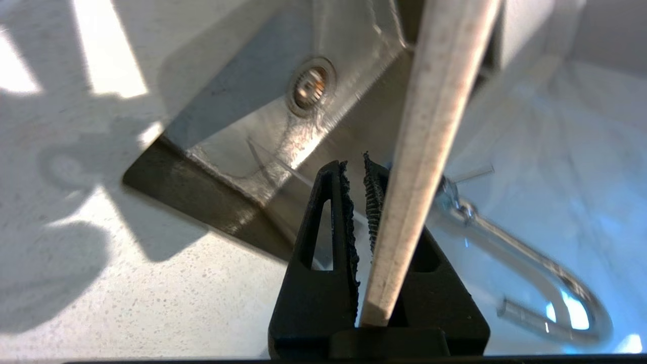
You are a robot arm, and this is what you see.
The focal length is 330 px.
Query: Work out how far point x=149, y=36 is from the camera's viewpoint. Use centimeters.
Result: approx. 20.6cm
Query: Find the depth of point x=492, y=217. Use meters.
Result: approx. 0.590m
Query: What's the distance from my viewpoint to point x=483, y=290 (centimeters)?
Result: approx. 54.9cm
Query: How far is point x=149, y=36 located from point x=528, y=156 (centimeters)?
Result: approx. 65.6cm
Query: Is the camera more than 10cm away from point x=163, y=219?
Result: yes
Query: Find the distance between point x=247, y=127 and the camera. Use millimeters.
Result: approx. 570mm
